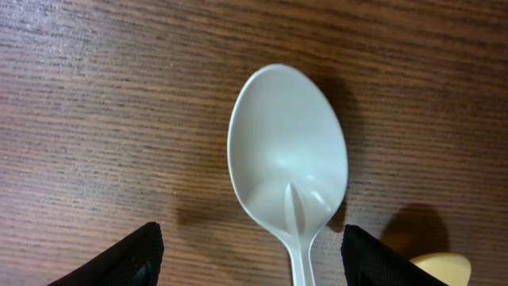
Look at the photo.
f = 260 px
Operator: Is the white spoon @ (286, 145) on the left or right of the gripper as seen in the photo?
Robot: right
